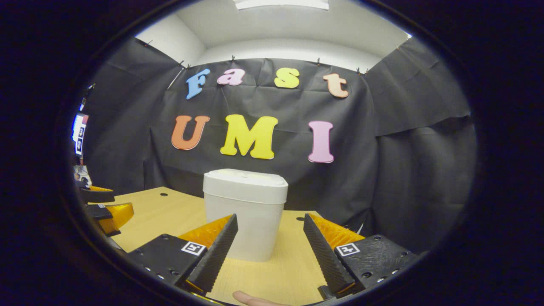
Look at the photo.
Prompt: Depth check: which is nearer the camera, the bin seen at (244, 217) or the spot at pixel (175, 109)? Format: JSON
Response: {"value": "bin seen at (244, 217)"}

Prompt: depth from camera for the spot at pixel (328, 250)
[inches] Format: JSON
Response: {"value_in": 3}

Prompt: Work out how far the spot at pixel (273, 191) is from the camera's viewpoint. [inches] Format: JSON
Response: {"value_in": 11}

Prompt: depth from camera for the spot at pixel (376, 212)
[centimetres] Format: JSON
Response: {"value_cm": 64}

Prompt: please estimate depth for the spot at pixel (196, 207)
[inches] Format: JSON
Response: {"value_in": 24}

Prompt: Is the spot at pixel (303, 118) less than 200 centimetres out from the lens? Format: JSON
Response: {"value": true}

